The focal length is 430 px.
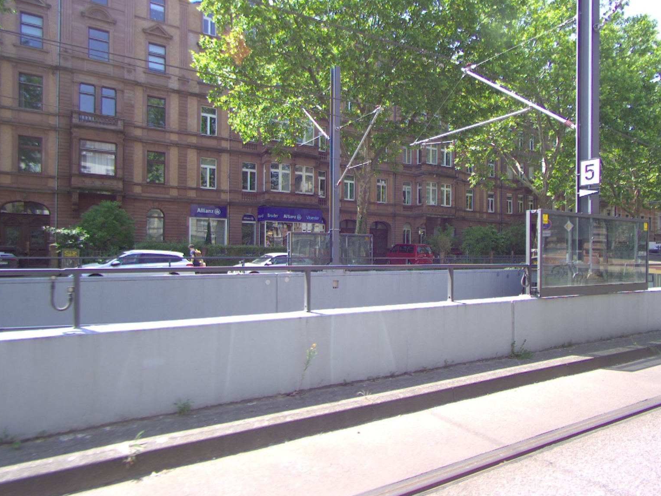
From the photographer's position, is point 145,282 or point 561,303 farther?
point 145,282

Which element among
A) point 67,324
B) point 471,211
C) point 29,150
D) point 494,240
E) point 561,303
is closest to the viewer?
point 561,303

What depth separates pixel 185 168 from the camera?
30592 mm

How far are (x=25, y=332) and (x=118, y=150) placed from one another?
20.3 metres

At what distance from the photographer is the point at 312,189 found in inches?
1348

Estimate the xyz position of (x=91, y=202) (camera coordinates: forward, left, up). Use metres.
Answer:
(27.56, 15.37, 2.80)

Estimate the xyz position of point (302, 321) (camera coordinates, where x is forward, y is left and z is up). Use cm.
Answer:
(1300, 85, -215)

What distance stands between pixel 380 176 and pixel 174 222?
20.1 m

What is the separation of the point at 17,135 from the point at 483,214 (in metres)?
41.1

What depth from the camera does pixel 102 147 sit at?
26.9 meters

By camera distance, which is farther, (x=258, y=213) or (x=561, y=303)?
(x=258, y=213)

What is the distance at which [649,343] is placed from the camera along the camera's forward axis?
6.46m

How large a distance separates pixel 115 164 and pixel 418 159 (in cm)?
2573

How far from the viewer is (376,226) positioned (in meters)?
39.8

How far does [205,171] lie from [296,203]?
710 centimetres

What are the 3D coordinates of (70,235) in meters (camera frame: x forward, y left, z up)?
(21.98, 13.31, 0.61)

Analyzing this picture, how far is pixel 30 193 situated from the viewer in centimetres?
2594

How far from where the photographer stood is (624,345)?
6.28m

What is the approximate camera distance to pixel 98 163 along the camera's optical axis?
26.8 meters

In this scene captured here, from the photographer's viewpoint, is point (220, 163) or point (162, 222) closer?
point (162, 222)

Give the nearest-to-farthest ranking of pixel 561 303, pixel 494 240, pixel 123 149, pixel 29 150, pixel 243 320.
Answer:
pixel 561 303 < pixel 243 320 < pixel 123 149 < pixel 29 150 < pixel 494 240

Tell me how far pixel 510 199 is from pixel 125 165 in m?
39.7

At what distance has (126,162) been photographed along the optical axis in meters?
28.4
